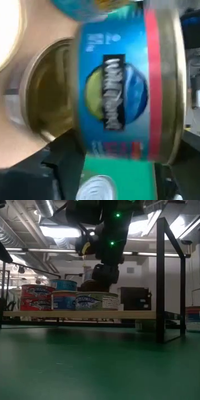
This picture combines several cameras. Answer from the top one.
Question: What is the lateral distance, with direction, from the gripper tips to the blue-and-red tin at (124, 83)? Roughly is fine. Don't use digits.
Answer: Left: four millimetres.

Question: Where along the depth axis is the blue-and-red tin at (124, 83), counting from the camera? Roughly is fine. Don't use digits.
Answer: Seventy-three millimetres.

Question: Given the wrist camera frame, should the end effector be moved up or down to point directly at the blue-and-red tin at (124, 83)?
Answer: Up.

